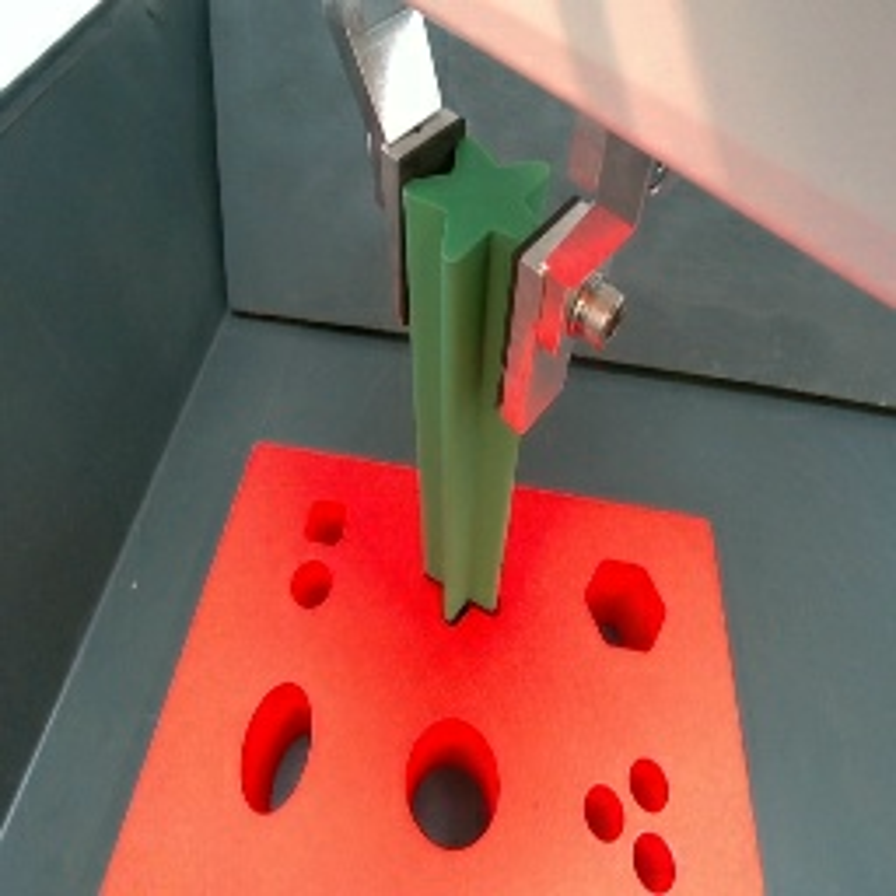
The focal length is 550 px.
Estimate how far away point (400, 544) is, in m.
0.26
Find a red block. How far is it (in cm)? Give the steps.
Pixel: (596, 722)
Endpoints: (180, 670), (729, 670)
Apparent span = 729 - 180 = 549 px
True span ≈ 22.8 cm
Distance from the camera = focal length * true span / apparent span = 550 * 22.8 / 549 = 22.8 cm
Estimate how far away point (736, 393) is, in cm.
36.9
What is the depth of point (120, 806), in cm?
24.5
